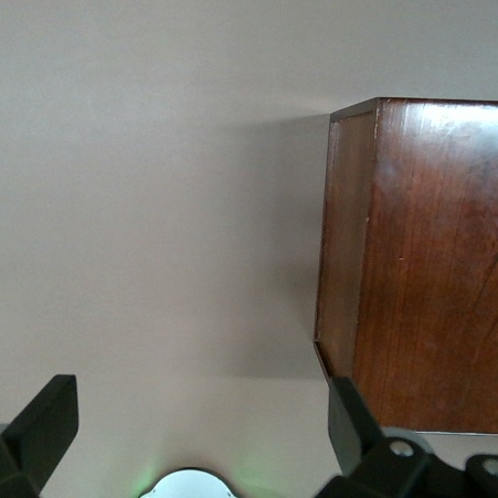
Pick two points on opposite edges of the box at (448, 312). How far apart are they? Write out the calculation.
Actual span ≈ 33.6 cm
Opposite edges: (445, 429), (456, 101)
Span in pixels = √((456 − 445)² + (429 − 101)²) = 328 px
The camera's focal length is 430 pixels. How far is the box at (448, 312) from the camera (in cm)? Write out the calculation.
Depth = focal length × actual span / span in pixels = 430 × 33.6 / 328 = 44.0 cm
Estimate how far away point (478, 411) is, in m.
0.449
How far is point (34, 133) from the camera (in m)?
0.611
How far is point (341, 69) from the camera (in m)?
0.582
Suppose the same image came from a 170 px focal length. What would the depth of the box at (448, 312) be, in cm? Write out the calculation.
Depth = focal length × actual span / span in pixels = 170 × 33.6 / 328 = 17.4 cm
